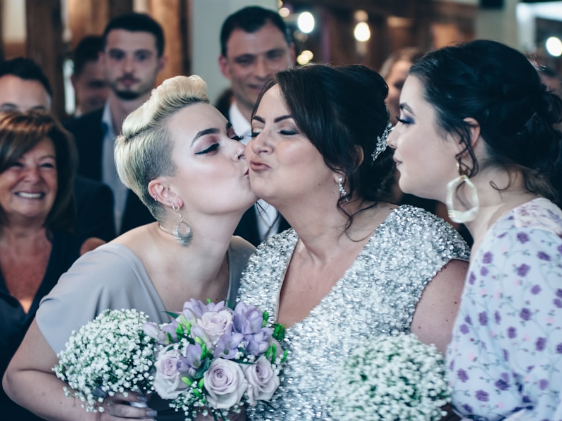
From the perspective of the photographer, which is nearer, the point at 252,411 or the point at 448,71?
the point at 448,71

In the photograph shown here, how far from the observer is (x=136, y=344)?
2195 mm

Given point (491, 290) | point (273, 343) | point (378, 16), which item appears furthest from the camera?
point (378, 16)

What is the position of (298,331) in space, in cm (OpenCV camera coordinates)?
(5, 36, 238)

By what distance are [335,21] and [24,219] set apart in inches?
239

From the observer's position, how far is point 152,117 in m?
2.68

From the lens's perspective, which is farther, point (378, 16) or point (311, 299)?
point (378, 16)

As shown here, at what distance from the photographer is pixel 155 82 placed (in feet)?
15.5

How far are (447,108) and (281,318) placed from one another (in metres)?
0.87

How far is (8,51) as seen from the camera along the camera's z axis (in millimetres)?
7033

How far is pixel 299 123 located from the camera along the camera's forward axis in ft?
7.87

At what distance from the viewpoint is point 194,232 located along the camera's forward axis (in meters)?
2.69

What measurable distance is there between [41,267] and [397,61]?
2701mm

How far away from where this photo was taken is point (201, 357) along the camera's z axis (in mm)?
2106

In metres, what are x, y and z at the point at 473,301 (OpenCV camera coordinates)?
(0.45, 0.21, 1.90)

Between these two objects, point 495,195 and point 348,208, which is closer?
point 495,195

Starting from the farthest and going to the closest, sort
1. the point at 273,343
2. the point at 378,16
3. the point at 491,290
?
the point at 378,16 > the point at 273,343 > the point at 491,290

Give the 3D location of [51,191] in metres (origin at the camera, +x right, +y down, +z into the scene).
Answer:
(-0.98, -0.08, 3.42)

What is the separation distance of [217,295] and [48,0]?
3634 millimetres

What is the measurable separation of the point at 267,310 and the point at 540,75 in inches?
41.7

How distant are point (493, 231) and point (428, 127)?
326mm

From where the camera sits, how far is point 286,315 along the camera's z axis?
2.50 meters

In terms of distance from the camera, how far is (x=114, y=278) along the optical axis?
2.53 meters
